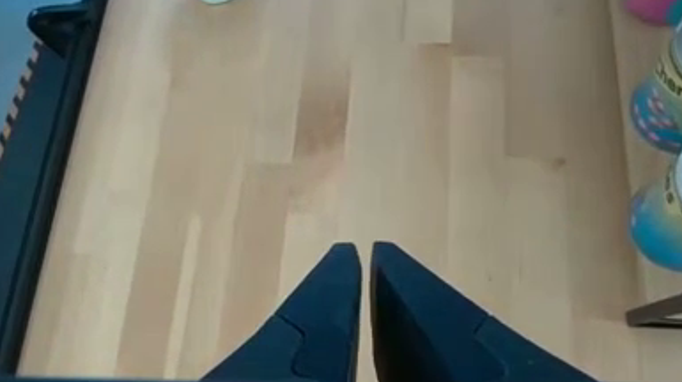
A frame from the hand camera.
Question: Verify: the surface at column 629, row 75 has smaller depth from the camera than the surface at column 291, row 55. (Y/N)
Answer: Y

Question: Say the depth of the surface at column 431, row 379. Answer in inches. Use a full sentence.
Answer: The estimated depth of the surface at column 431, row 379 from the camera is 2.7 inches.

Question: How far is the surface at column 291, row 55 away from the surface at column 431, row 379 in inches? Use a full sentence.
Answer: distance from the surface at column 291, row 55 to the surface at column 431, row 379 is roughly 20.8 inches

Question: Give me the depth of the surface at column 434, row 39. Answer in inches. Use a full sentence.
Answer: The z-distance from the camera to the surface at column 434, row 39 is 21.6 inches.

